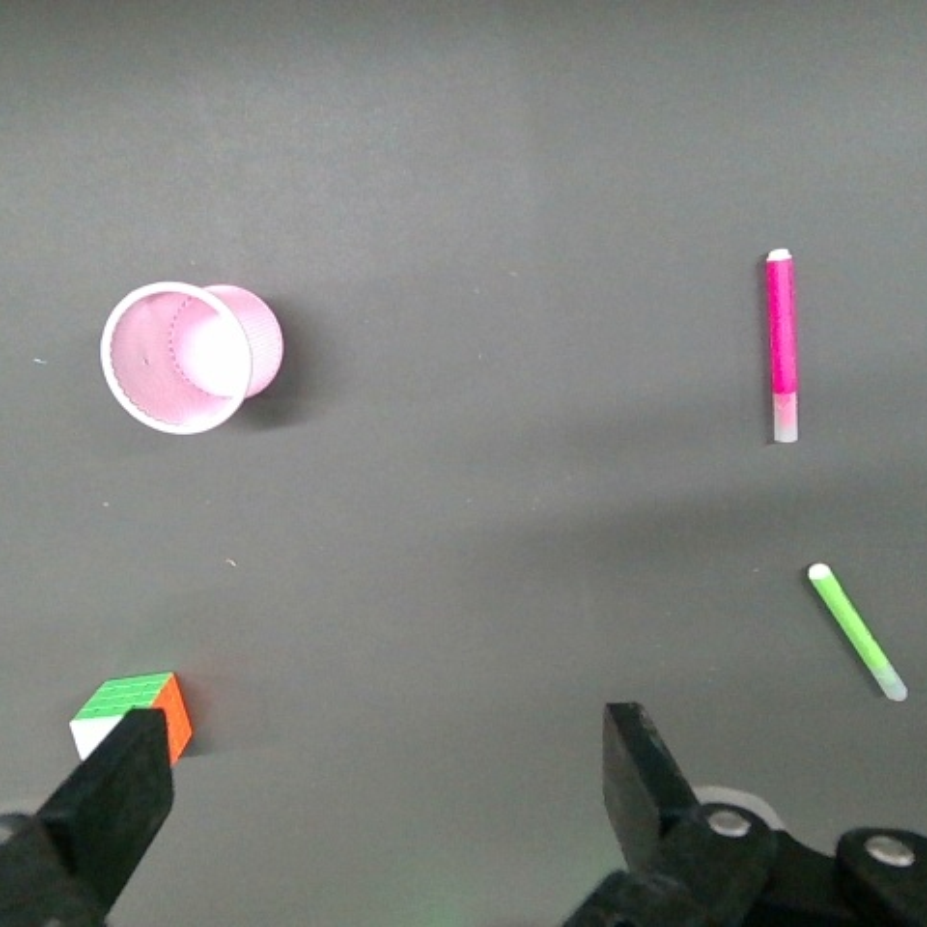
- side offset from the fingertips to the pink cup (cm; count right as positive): -16
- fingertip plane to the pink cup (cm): 36
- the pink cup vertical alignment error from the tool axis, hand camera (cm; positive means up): +12
